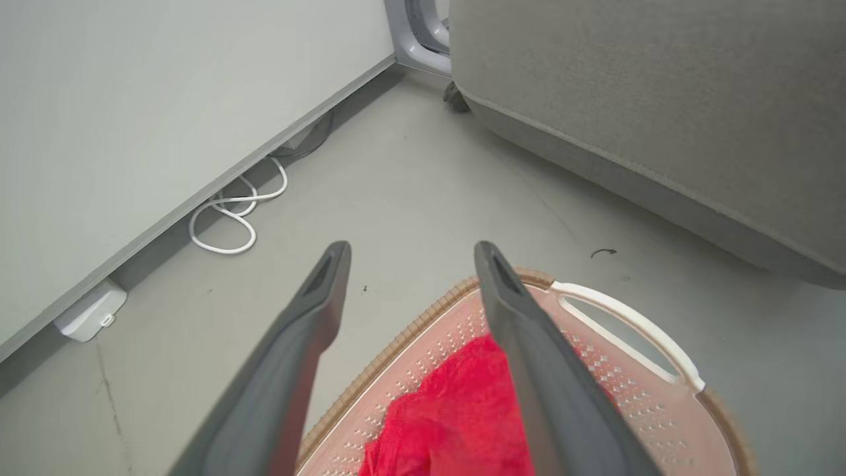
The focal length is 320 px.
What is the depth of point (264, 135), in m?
0.541
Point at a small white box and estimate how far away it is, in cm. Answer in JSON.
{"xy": [89, 311], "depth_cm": 47.0}
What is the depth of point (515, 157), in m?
0.546
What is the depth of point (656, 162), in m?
0.322
